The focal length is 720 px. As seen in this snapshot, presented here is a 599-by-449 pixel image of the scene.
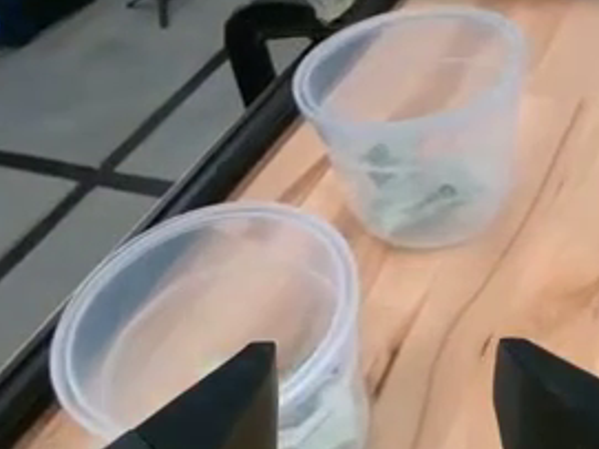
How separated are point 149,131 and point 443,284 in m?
2.04

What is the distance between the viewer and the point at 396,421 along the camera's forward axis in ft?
0.93

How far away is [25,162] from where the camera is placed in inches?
91.84

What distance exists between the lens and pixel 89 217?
199.1cm

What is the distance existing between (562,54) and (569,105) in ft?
0.20

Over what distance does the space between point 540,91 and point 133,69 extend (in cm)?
239.2

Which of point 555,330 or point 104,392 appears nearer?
point 104,392

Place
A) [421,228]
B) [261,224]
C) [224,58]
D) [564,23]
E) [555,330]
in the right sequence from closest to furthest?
[261,224], [555,330], [421,228], [564,23], [224,58]

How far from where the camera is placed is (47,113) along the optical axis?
100.69 inches

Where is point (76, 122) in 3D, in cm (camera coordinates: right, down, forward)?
(-74.7, -34.0, 244.5)

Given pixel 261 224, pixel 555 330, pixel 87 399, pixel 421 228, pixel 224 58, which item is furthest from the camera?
pixel 224 58

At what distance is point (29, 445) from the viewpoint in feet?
1.06

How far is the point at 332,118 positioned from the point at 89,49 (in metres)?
2.81

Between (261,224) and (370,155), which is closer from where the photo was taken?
(261,224)

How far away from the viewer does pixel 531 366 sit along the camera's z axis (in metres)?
0.09

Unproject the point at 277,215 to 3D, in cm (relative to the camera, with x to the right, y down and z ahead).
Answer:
(-0.8, -0.3, 26.4)

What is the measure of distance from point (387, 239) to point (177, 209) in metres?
0.12

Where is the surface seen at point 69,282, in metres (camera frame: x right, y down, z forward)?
(-0.570, 0.144, 1.799)

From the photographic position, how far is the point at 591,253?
1.057ft

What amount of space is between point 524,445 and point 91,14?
11.103 ft

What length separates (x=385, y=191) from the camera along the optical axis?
0.33m

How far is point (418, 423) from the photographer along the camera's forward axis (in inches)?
10.99
